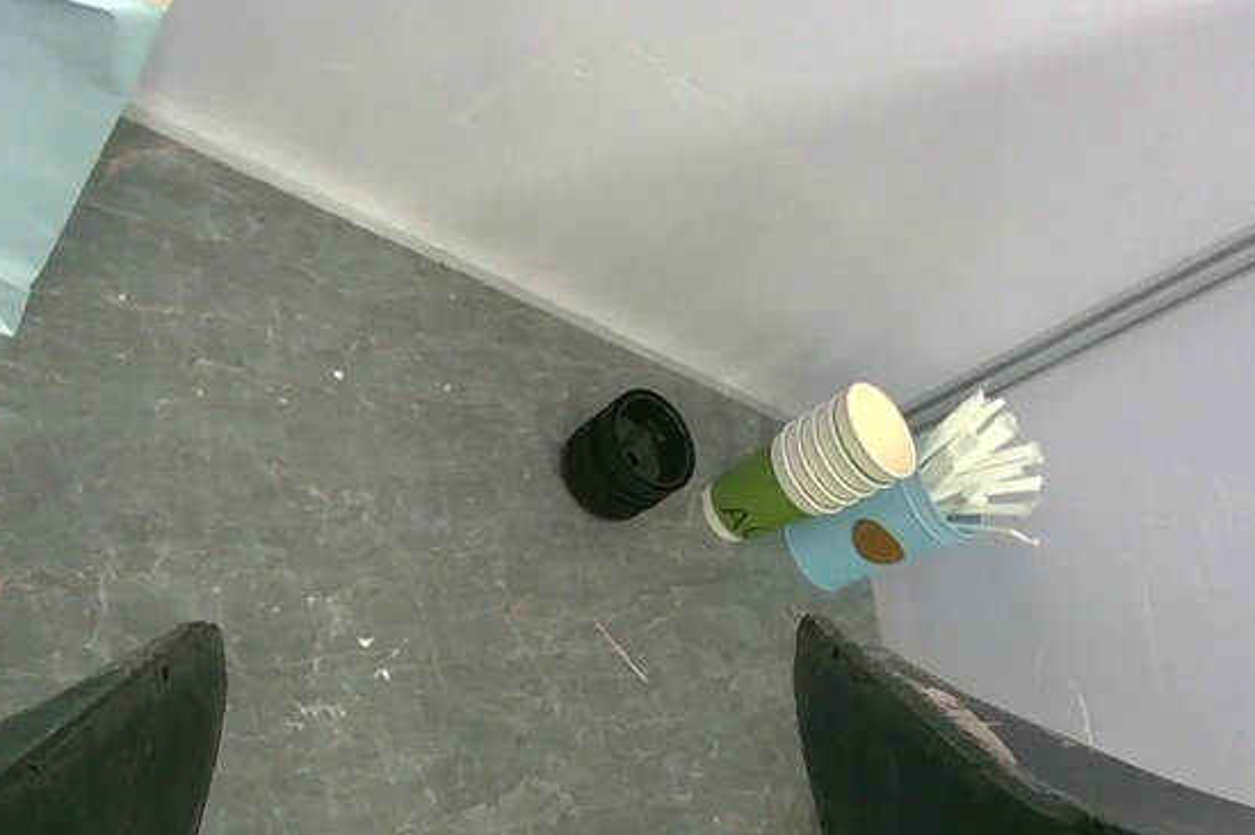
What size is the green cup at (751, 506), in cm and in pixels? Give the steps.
Physical size ≈ 6.7 cm
Opposite edges: (731, 468), (766, 533)
Size in pixels = sqrt((766 - 731)^2 + (533 - 468)^2) = 74 px
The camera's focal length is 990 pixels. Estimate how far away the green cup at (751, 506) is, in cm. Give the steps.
Depth = focal length * physical size / size in pixels = 990 * 6.7 / 74 = 89.6 cm
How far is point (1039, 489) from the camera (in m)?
0.980
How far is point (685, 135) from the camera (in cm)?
76.9
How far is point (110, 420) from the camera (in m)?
0.609
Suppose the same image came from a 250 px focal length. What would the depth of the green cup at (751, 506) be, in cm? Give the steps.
Depth = focal length * physical size / size in pixels = 250 * 6.7 / 74 = 22.6 cm
